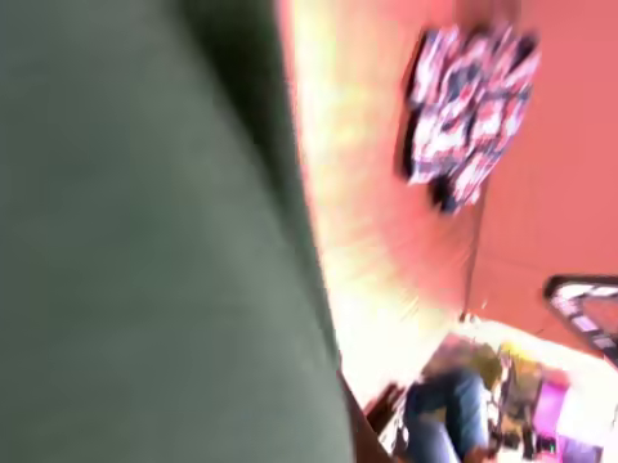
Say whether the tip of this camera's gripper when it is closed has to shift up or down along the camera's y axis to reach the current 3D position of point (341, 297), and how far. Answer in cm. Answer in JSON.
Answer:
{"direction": "down", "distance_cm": 2.8}

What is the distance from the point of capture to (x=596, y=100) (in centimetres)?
70.6

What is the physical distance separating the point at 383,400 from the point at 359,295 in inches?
8.92

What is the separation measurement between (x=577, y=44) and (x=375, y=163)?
551mm

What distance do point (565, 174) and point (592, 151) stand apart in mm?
54

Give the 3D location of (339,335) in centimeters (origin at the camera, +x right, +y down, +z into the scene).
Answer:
(2.9, 10.1, 40.8)

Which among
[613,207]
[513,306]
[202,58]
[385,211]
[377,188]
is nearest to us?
[202,58]

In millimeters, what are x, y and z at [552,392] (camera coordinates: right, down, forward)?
(1106, 733, 1913)

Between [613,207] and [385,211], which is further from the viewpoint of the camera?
[613,207]

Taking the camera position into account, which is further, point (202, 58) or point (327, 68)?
point (327, 68)

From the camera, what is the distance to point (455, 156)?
1.581 ft

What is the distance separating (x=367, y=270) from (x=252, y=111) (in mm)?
241

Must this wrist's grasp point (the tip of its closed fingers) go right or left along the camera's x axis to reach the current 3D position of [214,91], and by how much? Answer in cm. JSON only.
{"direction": "left", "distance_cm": 4.3}

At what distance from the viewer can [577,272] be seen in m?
0.785

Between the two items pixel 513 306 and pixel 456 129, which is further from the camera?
pixel 513 306

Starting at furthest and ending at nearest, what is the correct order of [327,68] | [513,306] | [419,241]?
[513,306] → [419,241] → [327,68]

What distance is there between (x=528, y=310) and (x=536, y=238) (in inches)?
5.94

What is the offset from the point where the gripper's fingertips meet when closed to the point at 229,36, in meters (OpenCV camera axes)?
(-0.036, -0.133, 0.116)

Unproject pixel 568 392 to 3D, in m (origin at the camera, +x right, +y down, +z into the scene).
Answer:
(1.155, 0.720, 1.880)

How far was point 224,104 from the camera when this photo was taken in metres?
0.214

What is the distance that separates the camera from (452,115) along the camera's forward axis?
458 millimetres

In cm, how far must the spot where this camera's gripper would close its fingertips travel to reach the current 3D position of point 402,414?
55.8

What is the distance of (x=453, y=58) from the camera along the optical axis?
44.0 cm

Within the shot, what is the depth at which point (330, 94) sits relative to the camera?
11.97 inches

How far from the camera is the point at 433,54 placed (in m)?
0.416

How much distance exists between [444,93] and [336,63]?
0.180m

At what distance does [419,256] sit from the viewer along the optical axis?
1.827 ft
